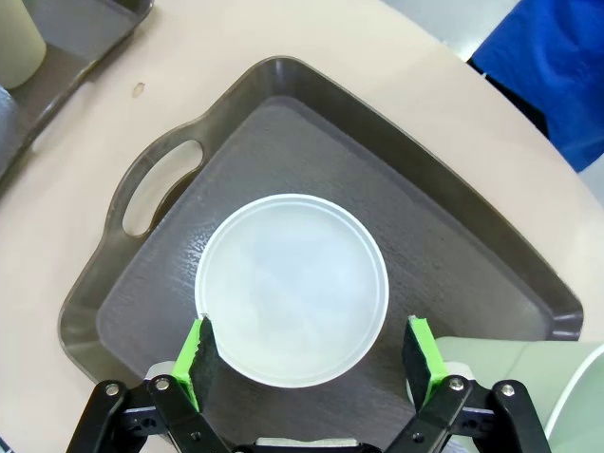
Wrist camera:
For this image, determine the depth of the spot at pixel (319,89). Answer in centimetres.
Maybe 26.0 cm.

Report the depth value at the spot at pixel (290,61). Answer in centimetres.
Roughly 25.2 cm.

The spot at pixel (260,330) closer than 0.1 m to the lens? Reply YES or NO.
NO.

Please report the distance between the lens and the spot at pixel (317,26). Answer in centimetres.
29.7 cm from the camera.

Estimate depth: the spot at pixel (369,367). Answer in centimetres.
About 24.3 cm.

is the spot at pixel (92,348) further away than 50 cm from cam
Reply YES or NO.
NO.

